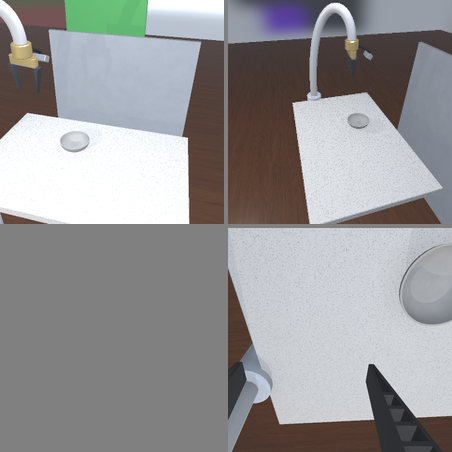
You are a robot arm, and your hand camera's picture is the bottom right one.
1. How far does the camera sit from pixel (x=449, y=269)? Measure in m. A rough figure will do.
about 0.30 m
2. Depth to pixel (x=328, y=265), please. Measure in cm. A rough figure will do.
about 29 cm
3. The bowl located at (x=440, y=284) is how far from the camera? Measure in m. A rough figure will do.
about 0.31 m
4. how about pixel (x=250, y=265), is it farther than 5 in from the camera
yes
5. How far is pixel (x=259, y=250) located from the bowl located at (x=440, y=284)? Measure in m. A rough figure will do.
about 0.28 m
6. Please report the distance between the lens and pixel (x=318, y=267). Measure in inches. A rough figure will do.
about 11 in
